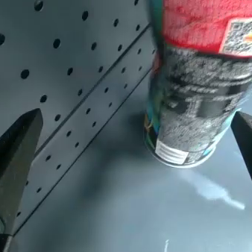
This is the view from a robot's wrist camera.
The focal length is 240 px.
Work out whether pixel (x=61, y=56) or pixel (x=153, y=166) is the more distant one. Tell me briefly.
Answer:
Pixel (x=153, y=166) is more distant.
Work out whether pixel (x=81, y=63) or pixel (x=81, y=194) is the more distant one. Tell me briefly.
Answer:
Pixel (x=81, y=194) is more distant.
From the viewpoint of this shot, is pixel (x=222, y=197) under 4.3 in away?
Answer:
no
